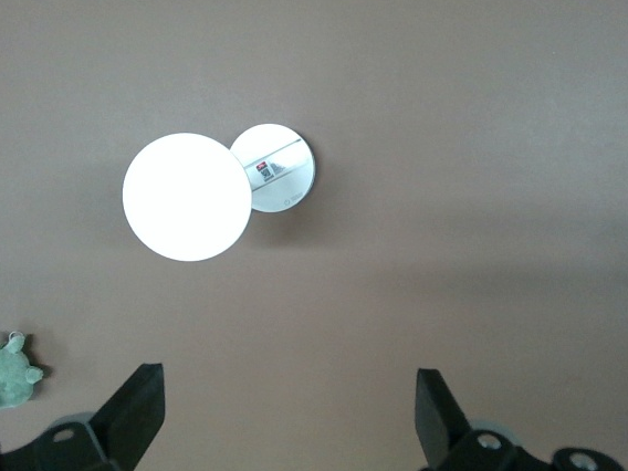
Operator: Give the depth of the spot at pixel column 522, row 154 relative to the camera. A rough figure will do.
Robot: 58 centimeters.
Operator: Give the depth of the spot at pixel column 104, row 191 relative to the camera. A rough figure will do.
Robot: 63 centimeters.
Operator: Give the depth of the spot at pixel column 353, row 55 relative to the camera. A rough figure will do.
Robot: 57 centimeters.
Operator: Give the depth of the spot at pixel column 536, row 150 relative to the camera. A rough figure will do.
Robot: 58 centimeters.
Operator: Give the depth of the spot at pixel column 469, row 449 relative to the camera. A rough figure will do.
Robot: 10 centimeters.
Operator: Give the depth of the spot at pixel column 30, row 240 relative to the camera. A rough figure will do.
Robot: 65 centimeters.
